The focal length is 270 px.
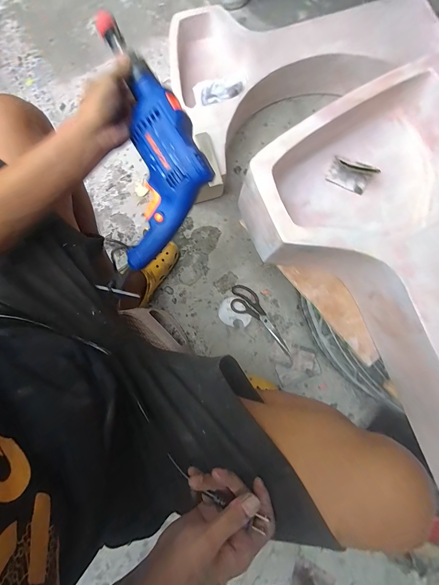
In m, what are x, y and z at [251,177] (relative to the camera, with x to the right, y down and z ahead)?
(0.048, -0.183, 0.409)

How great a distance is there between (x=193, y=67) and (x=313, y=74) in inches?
15.34

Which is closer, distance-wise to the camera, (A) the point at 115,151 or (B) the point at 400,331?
(B) the point at 400,331

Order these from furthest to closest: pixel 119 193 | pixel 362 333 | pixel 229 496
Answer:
pixel 119 193 > pixel 362 333 > pixel 229 496

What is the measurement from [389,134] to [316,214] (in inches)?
8.39

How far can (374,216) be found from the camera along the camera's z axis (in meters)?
0.483

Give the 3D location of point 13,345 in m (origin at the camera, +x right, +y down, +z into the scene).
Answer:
(-0.248, 0.061, 0.303)

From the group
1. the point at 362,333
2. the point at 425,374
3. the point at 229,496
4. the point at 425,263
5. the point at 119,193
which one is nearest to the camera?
the point at 229,496

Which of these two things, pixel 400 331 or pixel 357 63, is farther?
pixel 357 63

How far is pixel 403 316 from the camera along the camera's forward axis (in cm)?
42.4

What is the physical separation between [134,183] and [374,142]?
0.637 meters

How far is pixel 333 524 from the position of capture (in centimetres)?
31.5

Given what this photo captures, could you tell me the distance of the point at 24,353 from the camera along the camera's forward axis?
300mm

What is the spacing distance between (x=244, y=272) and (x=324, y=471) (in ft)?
1.860

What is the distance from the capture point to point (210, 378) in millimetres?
403

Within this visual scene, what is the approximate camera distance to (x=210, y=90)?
0.711 m

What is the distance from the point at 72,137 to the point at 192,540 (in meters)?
0.468

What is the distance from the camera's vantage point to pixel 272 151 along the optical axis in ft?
1.328

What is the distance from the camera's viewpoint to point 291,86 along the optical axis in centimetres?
83.7

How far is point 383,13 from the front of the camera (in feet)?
2.584

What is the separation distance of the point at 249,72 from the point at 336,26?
0.980 feet

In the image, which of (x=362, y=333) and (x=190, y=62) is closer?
(x=362, y=333)

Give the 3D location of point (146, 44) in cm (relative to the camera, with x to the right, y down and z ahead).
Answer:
(-26.8, -90.4, 87.7)
